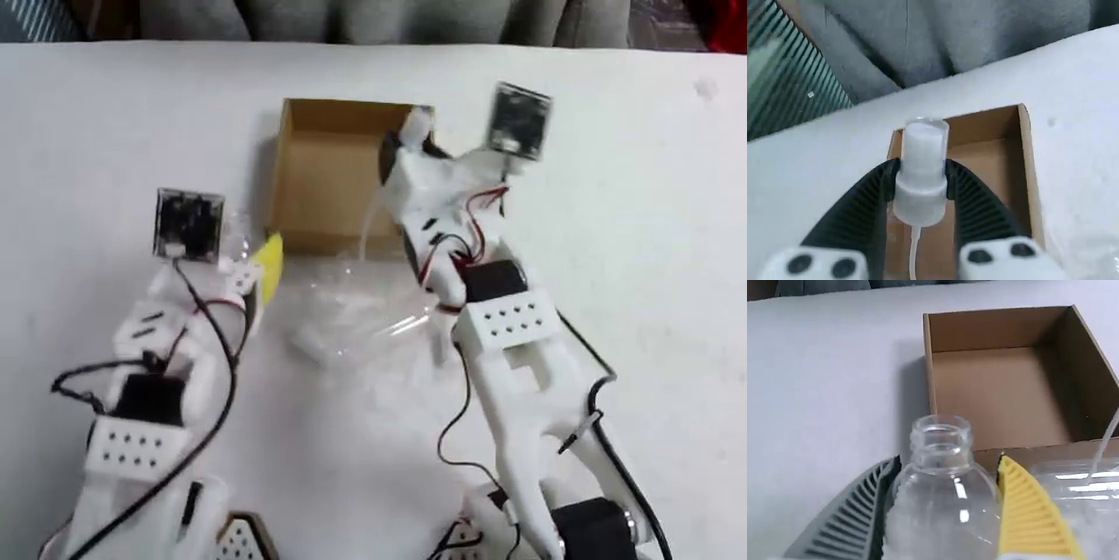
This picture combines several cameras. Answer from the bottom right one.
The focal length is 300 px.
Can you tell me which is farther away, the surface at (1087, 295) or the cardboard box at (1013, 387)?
the surface at (1087, 295)
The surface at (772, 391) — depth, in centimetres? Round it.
approximately 33 cm
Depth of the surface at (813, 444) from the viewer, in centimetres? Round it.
approximately 28 cm
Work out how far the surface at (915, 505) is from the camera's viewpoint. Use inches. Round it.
approximately 4 in
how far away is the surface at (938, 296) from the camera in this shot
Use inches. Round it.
approximately 16 in
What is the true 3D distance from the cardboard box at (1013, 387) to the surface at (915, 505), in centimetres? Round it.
approximately 24 cm
